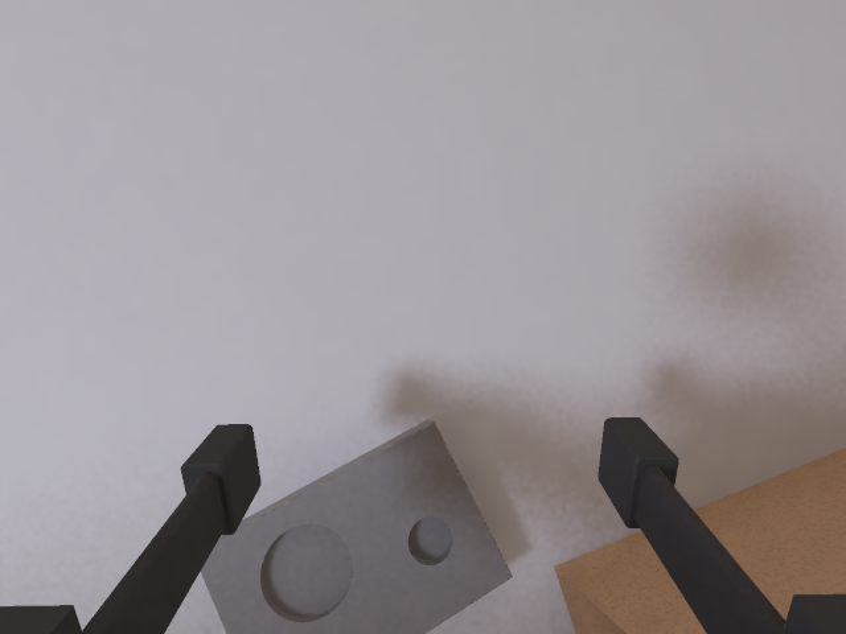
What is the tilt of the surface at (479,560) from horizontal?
0 degrees
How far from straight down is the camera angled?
13 degrees
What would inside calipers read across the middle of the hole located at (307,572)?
2.8 cm
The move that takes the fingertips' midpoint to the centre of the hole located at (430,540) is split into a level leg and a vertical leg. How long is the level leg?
3.3 cm
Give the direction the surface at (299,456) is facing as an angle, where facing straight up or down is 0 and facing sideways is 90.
0 degrees
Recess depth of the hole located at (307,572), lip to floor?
0.3 cm
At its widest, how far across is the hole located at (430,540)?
1.5 cm
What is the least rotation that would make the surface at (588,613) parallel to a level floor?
90 degrees
